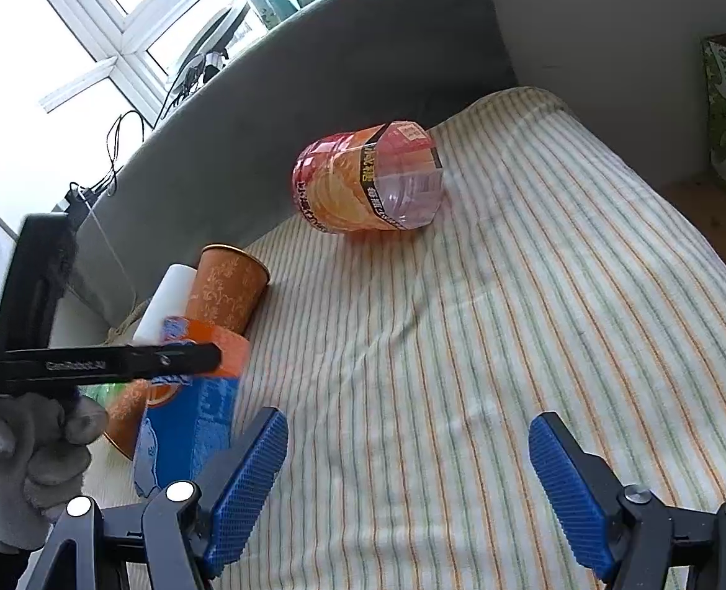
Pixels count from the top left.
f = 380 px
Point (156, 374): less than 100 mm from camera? no
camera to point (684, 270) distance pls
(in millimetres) about 136 mm
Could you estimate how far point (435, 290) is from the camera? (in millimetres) about 236 mm
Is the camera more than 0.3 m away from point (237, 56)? yes
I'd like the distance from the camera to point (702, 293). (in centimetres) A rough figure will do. about 12 cm
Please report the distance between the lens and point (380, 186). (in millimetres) about 244 mm
